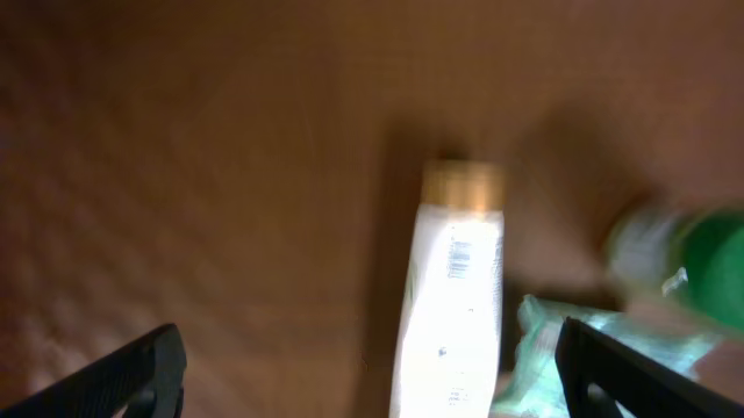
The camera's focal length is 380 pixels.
Operator: Describe the white tube's position with the gripper's fingertips as the reference point: three values x, y, z in cm, camera axes x right, y down, z forward.
Robot: 4.4, 2.6, 11.6
Operator: Tell me the x, y and z of the printed barcode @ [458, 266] as seen from the camera, in cm, with x right, y down, z forward.
Robot: 4.7, 3.1, 20.9
